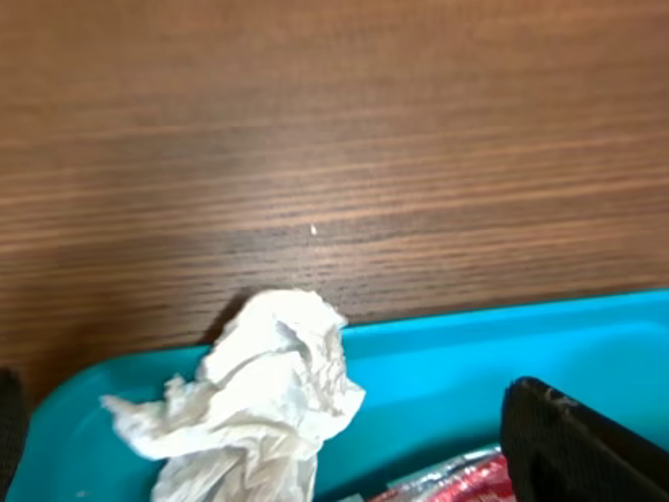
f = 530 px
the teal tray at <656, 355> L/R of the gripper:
right
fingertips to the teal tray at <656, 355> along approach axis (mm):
101
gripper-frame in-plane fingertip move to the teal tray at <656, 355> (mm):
165 right, 79 down
